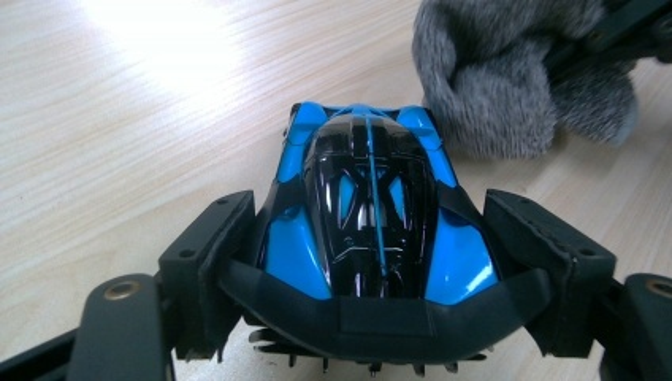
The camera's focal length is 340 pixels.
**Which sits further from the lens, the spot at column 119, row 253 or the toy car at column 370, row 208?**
spot at column 119, row 253

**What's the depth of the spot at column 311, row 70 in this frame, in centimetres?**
22.3

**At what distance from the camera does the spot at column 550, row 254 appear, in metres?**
0.065

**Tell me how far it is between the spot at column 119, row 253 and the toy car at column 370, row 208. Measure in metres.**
0.120

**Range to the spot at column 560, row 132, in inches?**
8.1

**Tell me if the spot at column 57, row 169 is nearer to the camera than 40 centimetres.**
Yes.

